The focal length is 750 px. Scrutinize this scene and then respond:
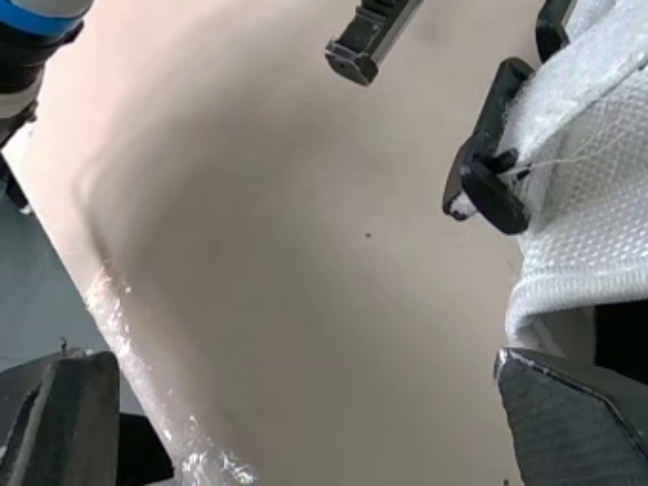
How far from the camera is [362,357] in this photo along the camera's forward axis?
0.684 feet

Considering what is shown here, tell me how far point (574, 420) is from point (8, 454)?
60 millimetres

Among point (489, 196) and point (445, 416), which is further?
point (445, 416)

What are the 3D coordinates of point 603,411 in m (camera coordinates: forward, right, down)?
(0.078, 0.028, 0.017)

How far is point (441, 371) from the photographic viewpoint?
0.627ft

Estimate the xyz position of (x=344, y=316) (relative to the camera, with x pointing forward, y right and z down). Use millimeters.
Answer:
(219, 6, 22)

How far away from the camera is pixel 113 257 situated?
12.21 inches

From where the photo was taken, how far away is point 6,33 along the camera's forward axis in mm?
240

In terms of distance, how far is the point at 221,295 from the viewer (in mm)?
256

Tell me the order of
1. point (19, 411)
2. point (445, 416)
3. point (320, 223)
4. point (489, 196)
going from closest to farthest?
point (19, 411) → point (489, 196) → point (445, 416) → point (320, 223)

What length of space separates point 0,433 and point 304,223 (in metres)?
0.182

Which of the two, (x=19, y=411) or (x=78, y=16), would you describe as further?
(x=78, y=16)

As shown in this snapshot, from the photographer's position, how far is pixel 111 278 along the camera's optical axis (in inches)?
11.99

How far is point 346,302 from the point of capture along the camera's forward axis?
221mm

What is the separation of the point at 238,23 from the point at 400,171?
132 mm

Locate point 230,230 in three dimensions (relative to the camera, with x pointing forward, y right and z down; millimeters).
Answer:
(268, -34, -4)

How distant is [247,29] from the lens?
12.45 inches

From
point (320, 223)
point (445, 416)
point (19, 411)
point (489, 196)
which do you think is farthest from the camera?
point (320, 223)

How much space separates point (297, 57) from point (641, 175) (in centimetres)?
18.8

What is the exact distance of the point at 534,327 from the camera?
0.131m

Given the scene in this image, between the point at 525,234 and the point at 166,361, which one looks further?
the point at 166,361

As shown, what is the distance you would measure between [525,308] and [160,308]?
175 mm

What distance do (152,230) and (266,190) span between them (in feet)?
0.203
